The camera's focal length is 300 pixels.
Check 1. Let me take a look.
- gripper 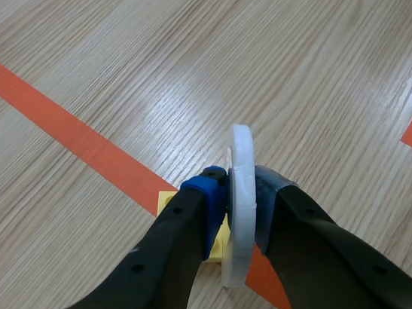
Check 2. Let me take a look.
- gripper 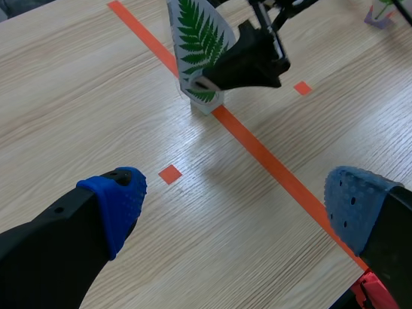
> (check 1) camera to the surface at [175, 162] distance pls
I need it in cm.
about 17.9 cm
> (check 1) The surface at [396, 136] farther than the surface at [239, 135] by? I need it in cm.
about 6.7 cm
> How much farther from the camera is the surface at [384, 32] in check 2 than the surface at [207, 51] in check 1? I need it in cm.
25.0 cm
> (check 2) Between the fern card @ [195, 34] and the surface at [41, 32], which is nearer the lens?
the fern card @ [195, 34]
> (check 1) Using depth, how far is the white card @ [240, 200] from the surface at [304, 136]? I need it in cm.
about 10.1 cm
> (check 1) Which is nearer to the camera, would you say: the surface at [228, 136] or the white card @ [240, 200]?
the white card @ [240, 200]
